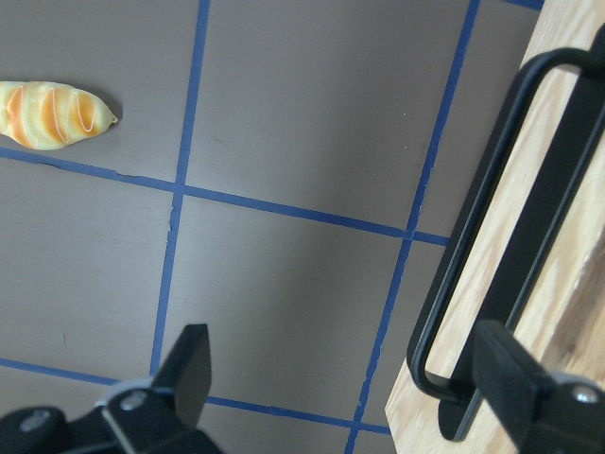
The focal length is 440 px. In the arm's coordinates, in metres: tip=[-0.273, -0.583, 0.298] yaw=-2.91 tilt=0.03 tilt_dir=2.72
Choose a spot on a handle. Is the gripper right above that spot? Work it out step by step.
Handle: at (574, 142)
Spot straight below the gripper: (321, 198)
Gap right in the picture ≈ 0.110 m
Gap up in the picture ≈ 0.063 m
Picture right, in the arm's axes = (cos(yaw), sin(yaw)) = (cos(-2.91), sin(-2.91)) = (-0.973, -0.230)
Picture up, in the arm's axes = (-sin(yaw), cos(yaw)) = (0.230, -0.973)
Move = gap right × picture right + gap up × picture up = 0.110 × (-0.973, -0.230) + 0.063 × (0.230, -0.973) = (-0.093, -0.087) m
Target = tip + move = (-0.273, -0.583) + (-0.093, -0.087) = (-0.366, -0.670) m
Distance to move = √((-0.093)² + (-0.087)²) = 0.127 m
Lined up (within 0.02 m)? 0.127 ≥ 0.02, so no
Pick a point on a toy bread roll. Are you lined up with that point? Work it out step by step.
Toy bread roll: at (44, 115)
Spot straight below the gripper: (321, 198)
Gap right in the picture ≈ -0.248 m
Gap up in the picture ≈ 0.086 m
Picture right, in the arm's axes = (cos(yaw), sin(yaw)) = (cos(-2.91), sin(-2.91)) = (-0.973, -0.230)
Picture up, in the arm's axes = (-sin(yaw), cos(yaw)) = (0.230, -0.973)
Move = gap right × picture right + gap up × picture up = -0.248 × (-0.973, -0.230) + 0.086 × (0.230, -0.973) = (0.261, -0.027) m
Target = tip + move = (-0.273, -0.583) + (0.261, -0.027) = (-0.012, -0.610) m
Distance to move = √(0.261² + (-0.027)²) = 0.262 m
Lined up (within 0.02 m)? 0.262 ≥ 0.02, so no
